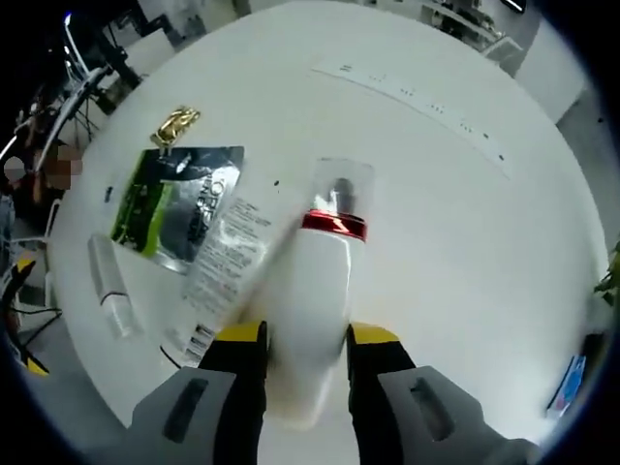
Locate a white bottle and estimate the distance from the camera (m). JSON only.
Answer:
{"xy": [312, 310], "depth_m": 0.090}

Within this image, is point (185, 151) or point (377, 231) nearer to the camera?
point (377, 231)

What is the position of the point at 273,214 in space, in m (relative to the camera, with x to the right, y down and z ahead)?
(-0.025, -0.014, 0.152)

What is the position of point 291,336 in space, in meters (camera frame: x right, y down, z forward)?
(-0.007, 0.048, 0.086)

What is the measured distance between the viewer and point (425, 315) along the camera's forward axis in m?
0.12

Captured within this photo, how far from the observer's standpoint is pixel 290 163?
0.539 feet

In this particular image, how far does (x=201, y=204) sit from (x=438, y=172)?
8.30 inches

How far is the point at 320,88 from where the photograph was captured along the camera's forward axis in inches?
7.48

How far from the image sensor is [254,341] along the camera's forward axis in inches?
3.15

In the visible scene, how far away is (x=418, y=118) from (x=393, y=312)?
19.3 cm

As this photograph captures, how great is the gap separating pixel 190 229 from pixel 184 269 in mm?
34

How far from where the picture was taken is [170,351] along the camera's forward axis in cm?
10.2

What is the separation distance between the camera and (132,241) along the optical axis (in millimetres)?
157

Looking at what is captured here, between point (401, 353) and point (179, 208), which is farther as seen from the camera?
point (179, 208)

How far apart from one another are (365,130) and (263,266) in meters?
0.15

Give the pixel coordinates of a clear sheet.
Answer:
(228, 262)

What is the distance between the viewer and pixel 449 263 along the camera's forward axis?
13.3cm

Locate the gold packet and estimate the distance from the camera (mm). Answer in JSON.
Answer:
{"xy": [174, 124], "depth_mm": 195}

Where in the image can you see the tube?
(109, 286)

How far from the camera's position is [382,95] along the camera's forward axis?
18.3cm

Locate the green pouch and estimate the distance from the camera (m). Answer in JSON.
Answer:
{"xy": [174, 208], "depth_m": 0.158}

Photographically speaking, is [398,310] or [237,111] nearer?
[398,310]
